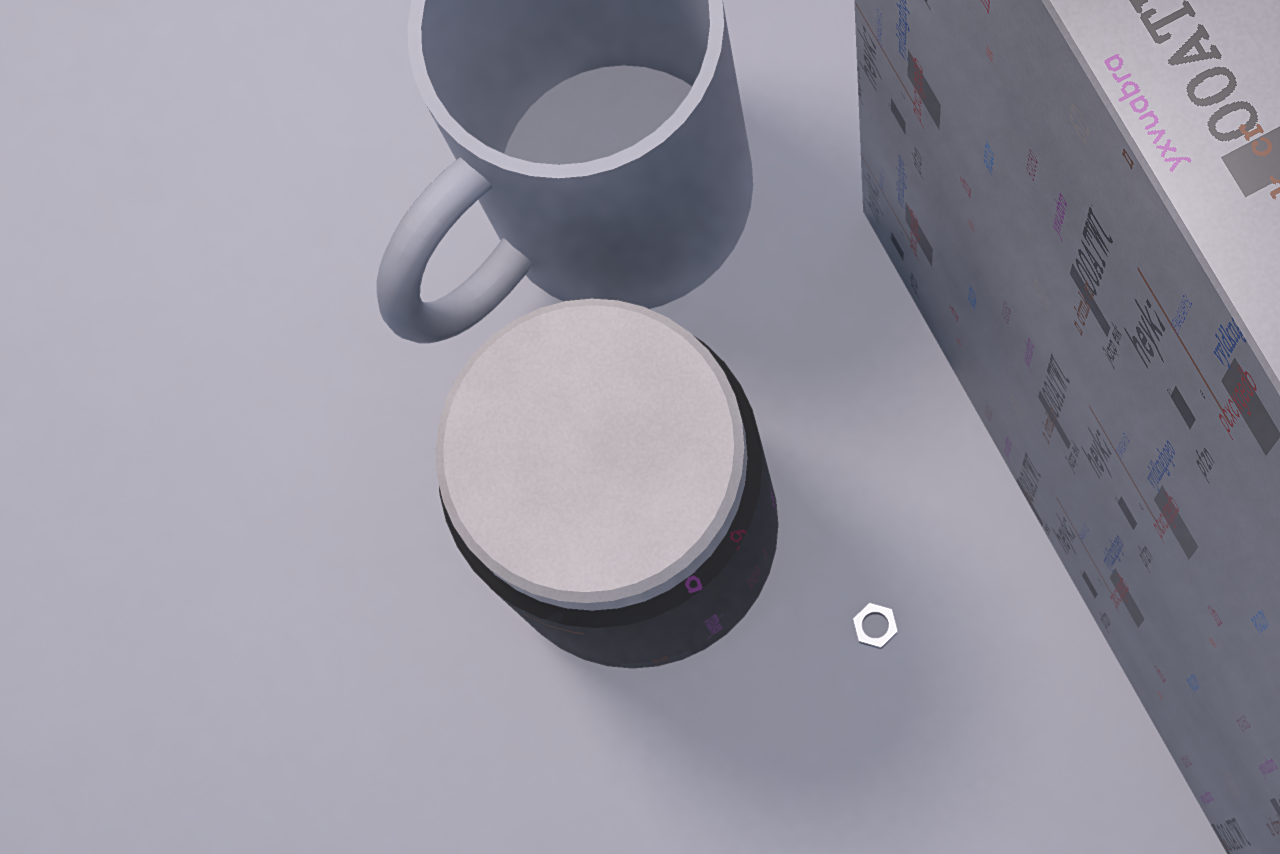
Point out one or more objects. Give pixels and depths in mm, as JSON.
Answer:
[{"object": "nut", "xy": [871, 611], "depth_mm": 594}]

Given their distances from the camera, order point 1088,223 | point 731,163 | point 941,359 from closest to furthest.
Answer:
point 1088,223 → point 731,163 → point 941,359

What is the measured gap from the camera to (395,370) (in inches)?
24.61

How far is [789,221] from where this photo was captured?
623 millimetres

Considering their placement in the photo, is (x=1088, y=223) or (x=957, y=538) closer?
(x=1088, y=223)

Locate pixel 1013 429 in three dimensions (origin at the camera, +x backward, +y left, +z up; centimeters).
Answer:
(-56.4, -8.7, -0.1)

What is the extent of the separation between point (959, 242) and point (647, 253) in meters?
0.095

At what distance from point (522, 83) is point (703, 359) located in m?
0.134

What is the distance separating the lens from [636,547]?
0.506m

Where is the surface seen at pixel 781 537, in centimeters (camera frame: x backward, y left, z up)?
(-60.6, -3.5, -2.8)

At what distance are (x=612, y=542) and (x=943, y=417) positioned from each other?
133 millimetres

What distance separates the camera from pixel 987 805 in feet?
1.924

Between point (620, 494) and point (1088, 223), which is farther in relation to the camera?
point (620, 494)

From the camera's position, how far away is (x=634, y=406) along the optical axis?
1.680 ft

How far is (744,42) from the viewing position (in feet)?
2.082

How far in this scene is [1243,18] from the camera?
0.340 metres

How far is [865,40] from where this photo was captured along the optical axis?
49.4cm

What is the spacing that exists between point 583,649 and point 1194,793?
0.493 ft
